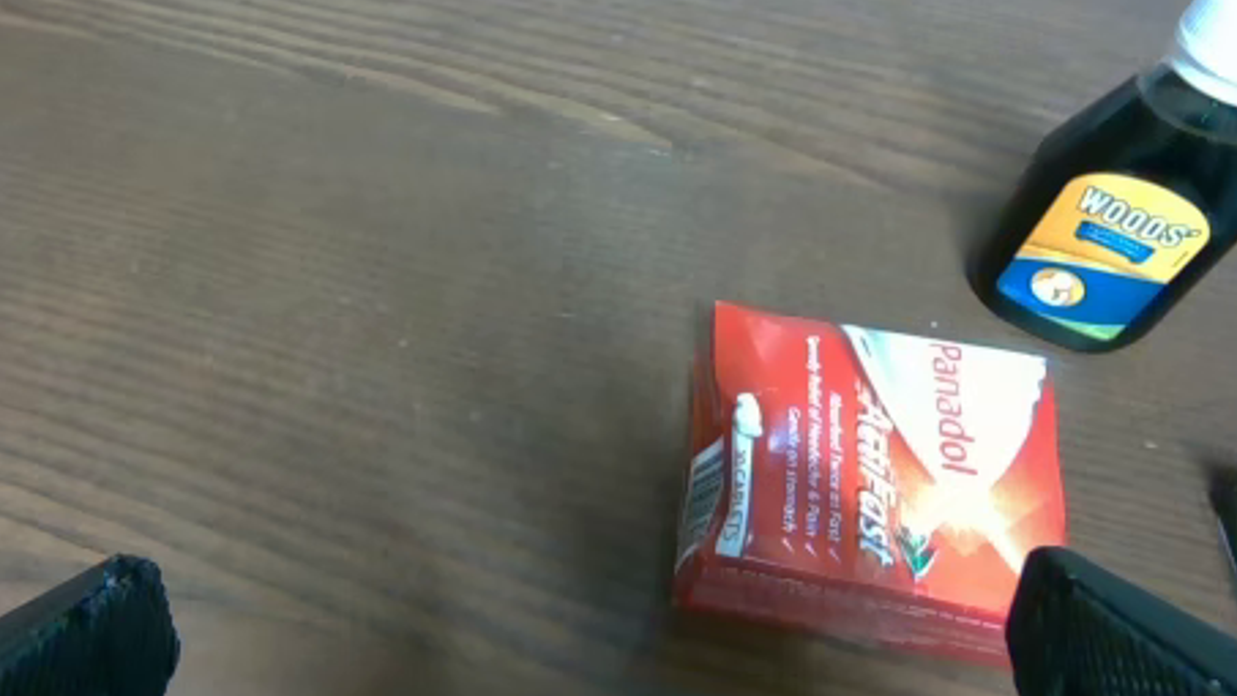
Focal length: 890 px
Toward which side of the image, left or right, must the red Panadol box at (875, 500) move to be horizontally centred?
left
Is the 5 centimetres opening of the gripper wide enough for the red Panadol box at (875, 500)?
no
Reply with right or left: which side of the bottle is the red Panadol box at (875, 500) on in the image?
left
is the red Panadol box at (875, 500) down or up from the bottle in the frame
down
